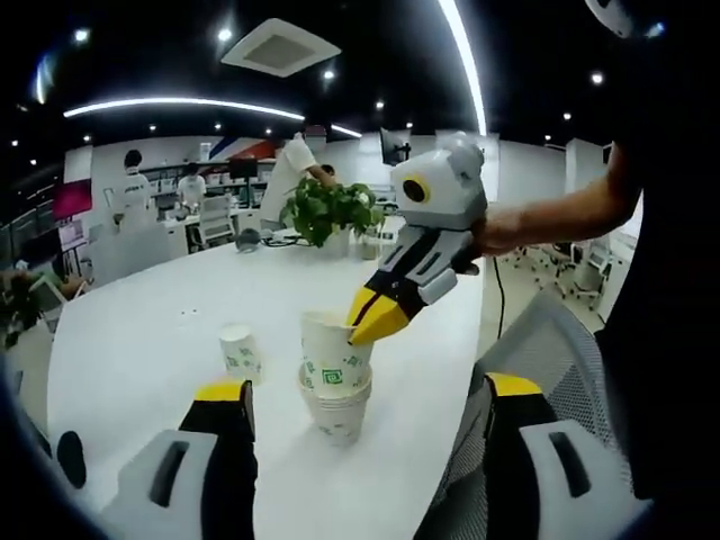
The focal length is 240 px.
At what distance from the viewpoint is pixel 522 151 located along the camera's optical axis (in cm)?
421.4

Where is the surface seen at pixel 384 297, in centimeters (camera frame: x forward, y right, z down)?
(19.0, 1.5, 2.3)

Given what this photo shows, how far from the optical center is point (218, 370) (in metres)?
0.313

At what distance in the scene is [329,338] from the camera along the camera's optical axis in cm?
18.2

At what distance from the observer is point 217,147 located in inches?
174.44

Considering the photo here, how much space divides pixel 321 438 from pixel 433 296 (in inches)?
8.53

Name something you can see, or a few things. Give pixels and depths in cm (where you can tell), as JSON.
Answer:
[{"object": "top cup", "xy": [334, 343], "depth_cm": 18.2}, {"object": "table", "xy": [135, 326]}]

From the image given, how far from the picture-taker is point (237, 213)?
9.375 feet

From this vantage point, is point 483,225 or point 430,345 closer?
point 483,225

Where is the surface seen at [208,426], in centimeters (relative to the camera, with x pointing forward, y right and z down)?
(5.4, -5.3, 5.4)

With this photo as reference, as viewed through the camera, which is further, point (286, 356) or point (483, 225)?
point (286, 356)

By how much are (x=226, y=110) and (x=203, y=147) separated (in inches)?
40.70

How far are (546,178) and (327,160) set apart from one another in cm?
574.3

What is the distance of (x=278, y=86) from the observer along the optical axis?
9.654ft

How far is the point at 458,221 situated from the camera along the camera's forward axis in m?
0.187

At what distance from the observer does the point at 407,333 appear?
1.481 feet

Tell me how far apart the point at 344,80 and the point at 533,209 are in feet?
13.935

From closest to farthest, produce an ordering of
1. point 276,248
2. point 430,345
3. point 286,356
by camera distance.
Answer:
point 286,356, point 430,345, point 276,248
